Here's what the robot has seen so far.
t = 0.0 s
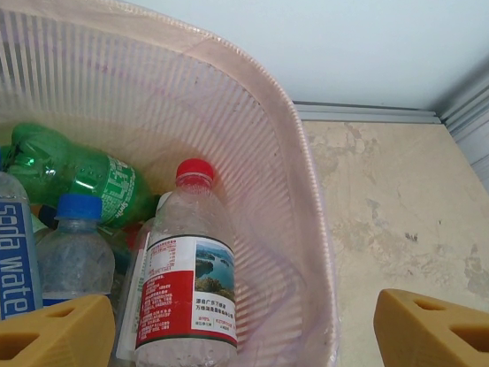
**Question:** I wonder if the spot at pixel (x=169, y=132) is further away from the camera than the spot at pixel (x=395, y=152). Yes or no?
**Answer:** No

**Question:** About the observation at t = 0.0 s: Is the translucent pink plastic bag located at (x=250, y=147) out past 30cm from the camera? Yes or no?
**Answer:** No

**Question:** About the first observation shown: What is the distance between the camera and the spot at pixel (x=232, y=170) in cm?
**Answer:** Its depth is about 28.2cm.

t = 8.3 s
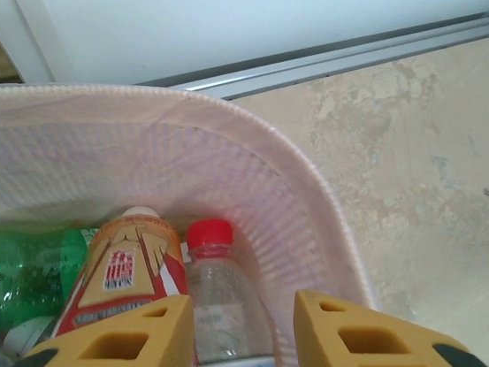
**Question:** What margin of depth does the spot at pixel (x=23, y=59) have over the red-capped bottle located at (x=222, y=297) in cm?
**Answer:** The spot at pixel (x=23, y=59) sits 22.8cm further back.

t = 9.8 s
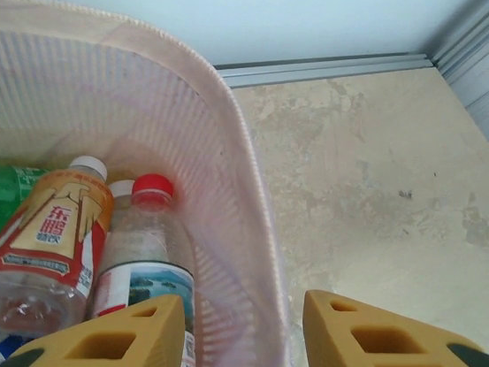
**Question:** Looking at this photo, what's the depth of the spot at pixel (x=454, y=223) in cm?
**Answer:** Approximately 62.6cm.

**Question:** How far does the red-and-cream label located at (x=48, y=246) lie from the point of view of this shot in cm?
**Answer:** I'd say 18.7cm.

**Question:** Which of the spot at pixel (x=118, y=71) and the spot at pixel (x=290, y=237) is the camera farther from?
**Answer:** The spot at pixel (x=290, y=237), by depth.

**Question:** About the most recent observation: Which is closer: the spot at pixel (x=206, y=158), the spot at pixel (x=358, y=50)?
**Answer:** The spot at pixel (x=206, y=158), I think.

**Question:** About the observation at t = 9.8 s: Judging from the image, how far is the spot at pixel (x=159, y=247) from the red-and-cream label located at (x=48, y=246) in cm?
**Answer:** Roughly 6.2cm in a straight line.

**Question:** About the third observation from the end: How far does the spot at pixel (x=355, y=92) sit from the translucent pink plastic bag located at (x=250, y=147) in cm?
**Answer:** They're about 64.9cm apart.

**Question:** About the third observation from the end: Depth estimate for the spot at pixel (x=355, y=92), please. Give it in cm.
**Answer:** Depth: 82.1cm.

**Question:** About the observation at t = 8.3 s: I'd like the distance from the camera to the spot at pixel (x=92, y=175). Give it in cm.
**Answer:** Around 19.6cm.

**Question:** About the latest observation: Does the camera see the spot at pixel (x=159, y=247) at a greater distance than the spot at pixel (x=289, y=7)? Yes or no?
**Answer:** No

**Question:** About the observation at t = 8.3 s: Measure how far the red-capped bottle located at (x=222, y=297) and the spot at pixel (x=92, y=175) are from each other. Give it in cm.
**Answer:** Somewhere around 10.4cm.

